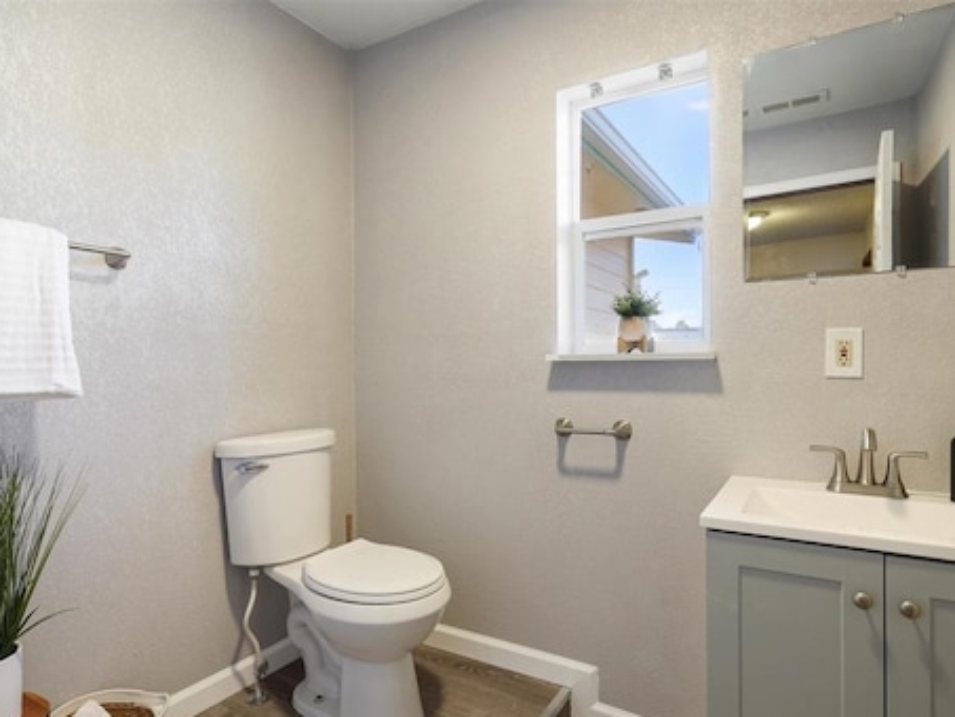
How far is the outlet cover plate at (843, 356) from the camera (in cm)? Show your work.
Endpoints: (843, 327), (843, 379)
Physical size ≈ 13.0 cm
Size in pixels = 379 − 327 = 52 px
Focal length ≈ 590 px
Depth = focal length × physical size ÷ size in pixels = 590 × 13.0 ÷ 52 = 147.5 cm
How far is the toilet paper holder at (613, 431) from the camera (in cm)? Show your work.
Endpoints: (553, 427), (633, 430)
Physical size ≈ 24.0 cm
Size in pixels = √((633 − 553)² + (430 − 427)²) = 80 px
Depth = focal length × physical size ÷ size in pixels = 590 × 24.0 ÷ 80 = 177.0 cm
